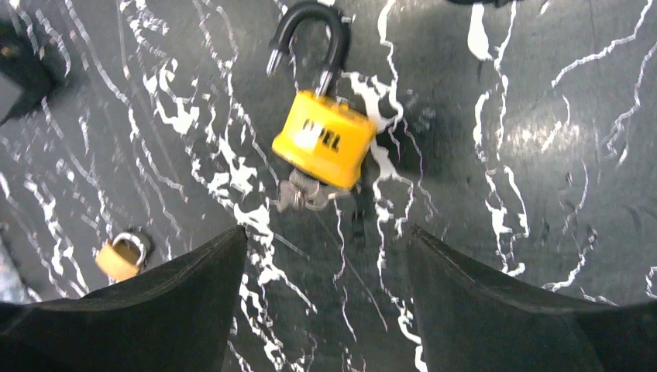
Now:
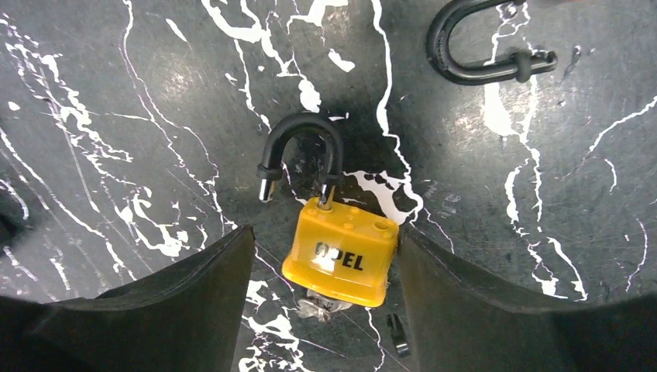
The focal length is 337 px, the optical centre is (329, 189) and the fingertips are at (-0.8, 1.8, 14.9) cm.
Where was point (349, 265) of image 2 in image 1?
[328, 143]
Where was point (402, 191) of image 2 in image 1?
[387, 98]
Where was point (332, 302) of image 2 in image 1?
[308, 186]
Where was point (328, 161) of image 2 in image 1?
[329, 51]
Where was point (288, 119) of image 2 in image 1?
[303, 5]
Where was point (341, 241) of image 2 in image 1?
[325, 120]
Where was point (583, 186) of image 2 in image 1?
[540, 119]
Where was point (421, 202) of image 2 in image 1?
[401, 111]
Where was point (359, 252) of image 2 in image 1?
[339, 132]
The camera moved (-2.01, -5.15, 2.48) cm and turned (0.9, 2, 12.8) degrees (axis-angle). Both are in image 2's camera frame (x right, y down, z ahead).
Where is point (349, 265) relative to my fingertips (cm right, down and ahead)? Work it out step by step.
Same point in image 1: (328, 143)
Lens distortion: small
With the camera's turn undone = (328, 143) rotated by (-0.9, -2, -12.8) degrees = (307, 151)
Disparity in y = 151 - 265 = -114 px
Pixels from centre = 151 - 189 = -38 px
Depth = (focal length * move down - pixels from centre * move ahead) / disparity = (337 * (-5.15) - (-38) * 2.48) / (-114) = (-1735.55 - (-94.24)) / (-114) = -1641.31 / (-114) = 14.4 cm
Right of the camera = (x - centre x) * depth / focal length = (349 - 329) * 14.4 / 337 = 0.9 cm
Down from the camera = (y - centre y) * depth / focal length = (265 - 189) * 14.4 / 337 = 3.2 cm
Offset = (right, down, depth) - fingertips = (0.9, 3.2, 14.4) - (-0.8, 1.8, 14.9) = (1.7, 1.4, -0.5) cm
Would closing now pinch that exact spot? yes
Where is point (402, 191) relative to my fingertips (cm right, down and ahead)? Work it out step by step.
Same point in image 1: (387, 98)
Lens distortion: small
With the camera's turn undone = (387, 98) rotated by (-0.9, -2, -12.8) degrees = (354, 95)
Disparity in y = 95 - 191 = -96 px
Pixels from centre = 95 - 189 = -94 px
Depth = (focal length * move down - pixels from centre * move ahead) / disparity = (337 * (-5.15) - (-94) * 2.48) / (-96) = (-1735.55 - (-233.12)) / (-96) = -1502.43 / (-96) = 15.7 cm
Right of the camera = (x - centre x) * depth / focal length = (402 - 329) * 15.7 / 337 = 3.4 cm
Down from the camera = (y - centre y) * depth / focal length = (191 - 189) * 15.7 / 337 = 0.1 cm
Offset = (right, down, depth) - fingertips = (3.4, 0.1, 15.7) - (-0.8, 1.8, 14.9) = (4.2, -1.7, 0.8) cm
Would closing now pinch that exact spot? no
